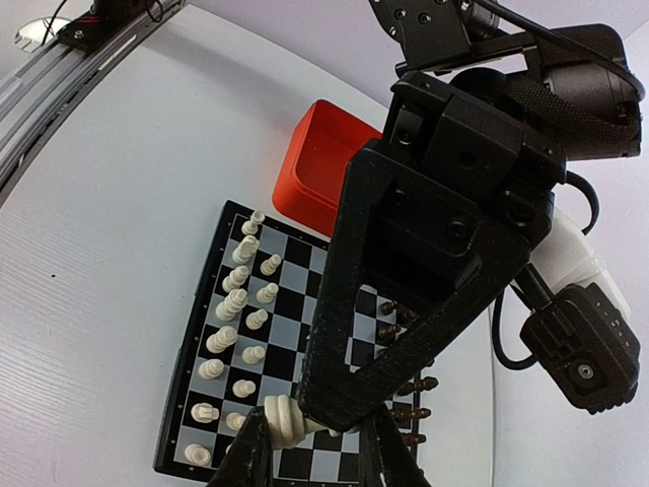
Operator: If I'm looking through this camera, how far away is the spot at 383,97? No need to be exact.
Robot: about 0.69 m
Operator: What is the depth value of the spot at 470,105? No need to be exact.
Robot: about 0.10 m
Operator: The spot at 323,161 or the spot at 128,345, which one's closer?
Robot: the spot at 128,345
Operator: What is the depth value of the spot at 90,194? No need to be exact.
Robot: about 0.31 m
